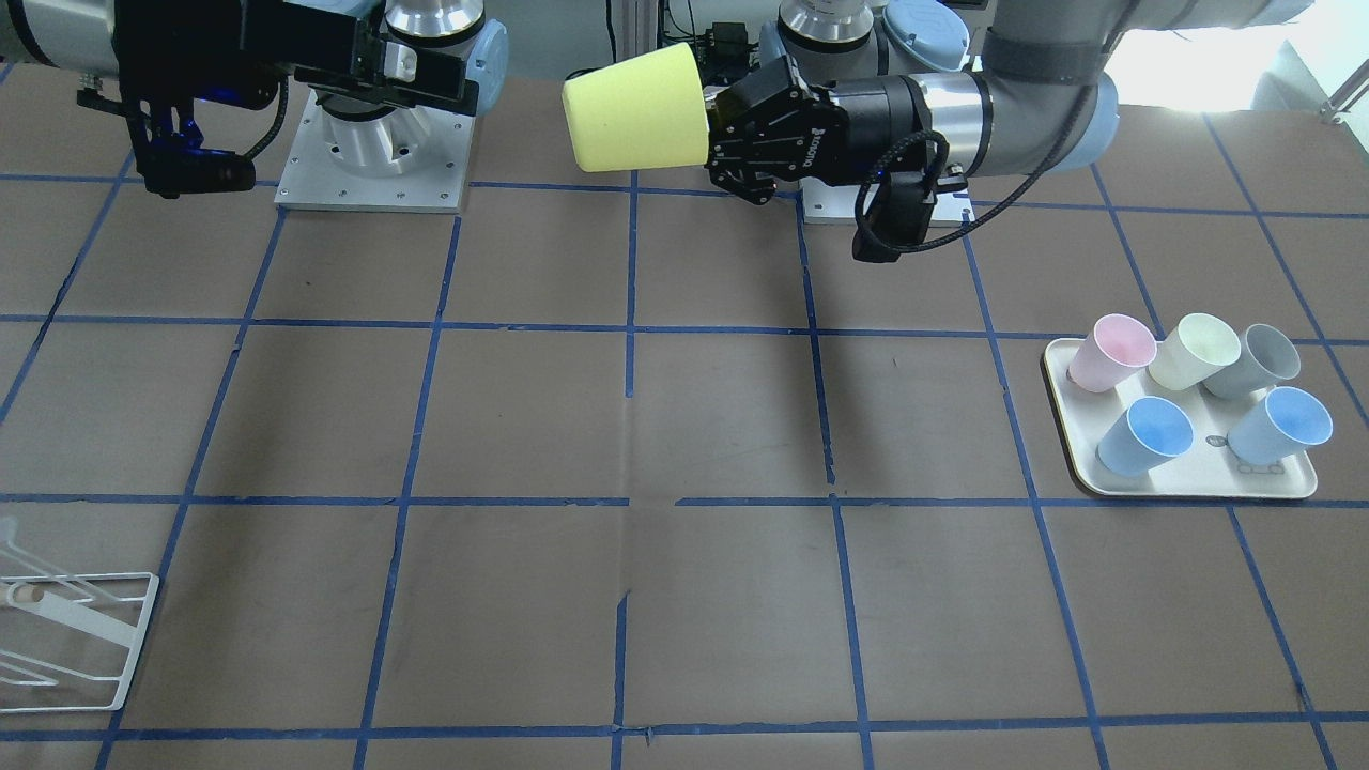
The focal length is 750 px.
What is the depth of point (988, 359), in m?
0.971
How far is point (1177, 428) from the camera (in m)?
0.854
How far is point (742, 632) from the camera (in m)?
0.787
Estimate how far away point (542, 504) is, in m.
0.843
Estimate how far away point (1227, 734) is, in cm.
75.8
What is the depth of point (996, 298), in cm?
102.7
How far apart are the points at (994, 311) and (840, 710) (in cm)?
56.7
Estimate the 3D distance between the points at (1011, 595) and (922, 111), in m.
0.555
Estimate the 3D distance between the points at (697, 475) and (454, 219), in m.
0.512
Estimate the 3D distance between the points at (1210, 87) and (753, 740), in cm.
311.9
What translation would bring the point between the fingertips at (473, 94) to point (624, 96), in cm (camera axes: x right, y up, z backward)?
9.1, 0.2, -0.7
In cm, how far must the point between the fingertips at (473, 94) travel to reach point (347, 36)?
9.6
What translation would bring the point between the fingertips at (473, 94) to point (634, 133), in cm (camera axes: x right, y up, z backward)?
9.7, -1.8, -1.6
